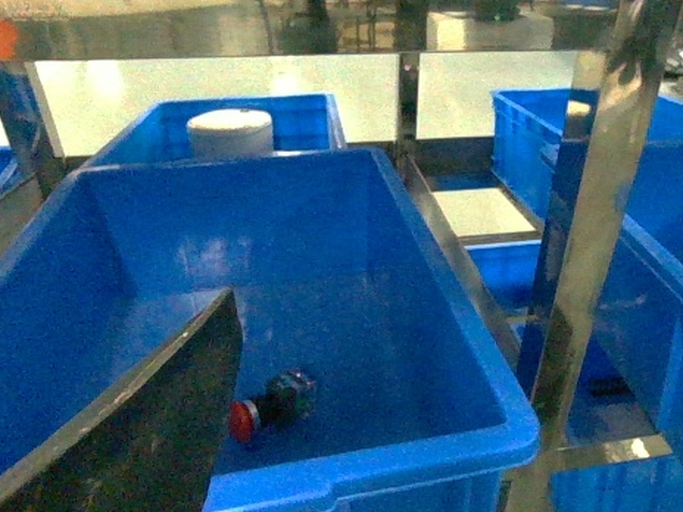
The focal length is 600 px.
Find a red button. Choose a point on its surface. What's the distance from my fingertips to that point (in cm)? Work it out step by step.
Where the fingertips would meet: pixel (481, 330), depth ~ 10.0 cm
Red button: pixel (270, 403), depth ~ 54.6 cm
Forward = object depth - fingertip depth = 54.6 - 10.0 = 44.6 cm
Right of the fingertips ~ -15.6 cm
Down from the fingertips ~ 16.9 cm
Total distance = sqrt(forward**2 + right**2 + down**2) = sqrt(44.6**2 + (-15.6)**2 + 16.9**2) = 50.2 cm
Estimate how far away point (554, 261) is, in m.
0.43
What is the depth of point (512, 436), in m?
0.32
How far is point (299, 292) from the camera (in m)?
0.73
